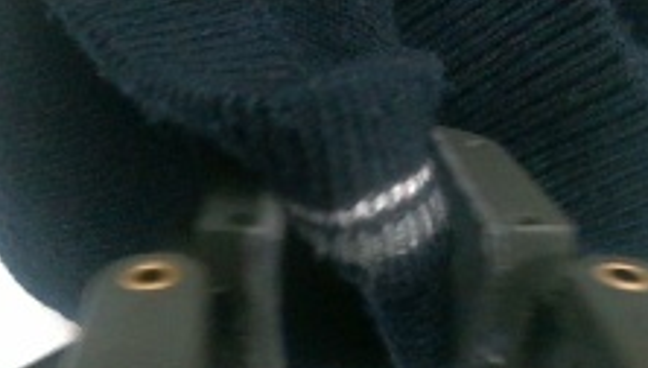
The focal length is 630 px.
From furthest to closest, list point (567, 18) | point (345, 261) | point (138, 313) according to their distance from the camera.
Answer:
1. point (567, 18)
2. point (345, 261)
3. point (138, 313)

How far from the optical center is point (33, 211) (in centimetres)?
12.4

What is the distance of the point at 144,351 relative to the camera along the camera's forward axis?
65 mm

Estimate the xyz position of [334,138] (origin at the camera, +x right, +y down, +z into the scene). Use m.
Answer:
(0.001, -0.006, 0.092)

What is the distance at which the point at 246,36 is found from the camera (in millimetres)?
106

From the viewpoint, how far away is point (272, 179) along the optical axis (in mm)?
96

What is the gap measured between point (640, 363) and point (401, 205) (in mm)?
41

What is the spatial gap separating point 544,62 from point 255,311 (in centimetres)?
7.4

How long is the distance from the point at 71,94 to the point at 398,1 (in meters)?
0.07

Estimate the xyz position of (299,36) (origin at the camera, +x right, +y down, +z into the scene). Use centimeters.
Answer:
(-0.4, -2.5, 11.2)

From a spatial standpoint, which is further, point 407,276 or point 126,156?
point 126,156

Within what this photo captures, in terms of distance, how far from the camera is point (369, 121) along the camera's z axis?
0.304 ft

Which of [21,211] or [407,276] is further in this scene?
[21,211]

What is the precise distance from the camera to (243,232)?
0.278 feet

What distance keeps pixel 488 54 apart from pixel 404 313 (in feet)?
0.18

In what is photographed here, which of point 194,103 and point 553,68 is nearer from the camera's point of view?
point 194,103

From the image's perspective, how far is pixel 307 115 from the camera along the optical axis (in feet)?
0.30

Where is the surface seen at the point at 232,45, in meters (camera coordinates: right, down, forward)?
(-0.015, -0.022, 0.105)

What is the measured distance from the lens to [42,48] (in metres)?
0.12

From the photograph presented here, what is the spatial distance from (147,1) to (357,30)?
35mm

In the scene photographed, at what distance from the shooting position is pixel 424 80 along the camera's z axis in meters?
0.10

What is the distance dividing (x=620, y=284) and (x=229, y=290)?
1.94 inches

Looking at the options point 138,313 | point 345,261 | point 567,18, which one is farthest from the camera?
point 567,18
